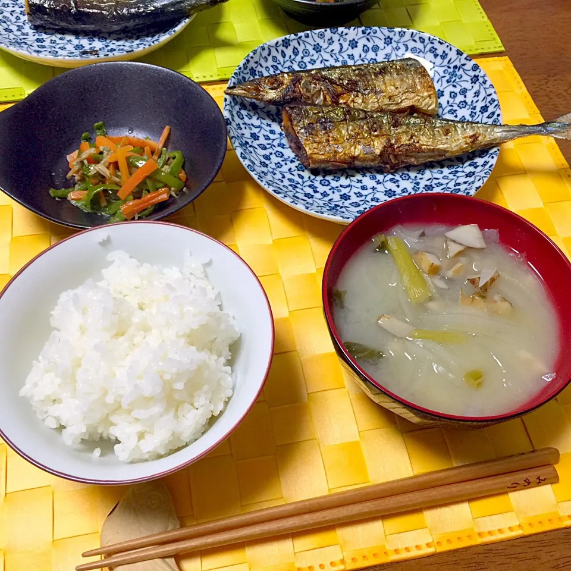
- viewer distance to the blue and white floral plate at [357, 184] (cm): 50.4
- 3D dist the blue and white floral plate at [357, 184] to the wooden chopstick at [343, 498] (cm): 20.6
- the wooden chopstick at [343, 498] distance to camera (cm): 38.5
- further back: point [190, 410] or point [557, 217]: point [557, 217]
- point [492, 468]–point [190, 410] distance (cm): 15.4
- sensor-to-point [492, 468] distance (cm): 39.8
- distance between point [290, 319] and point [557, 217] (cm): 18.7
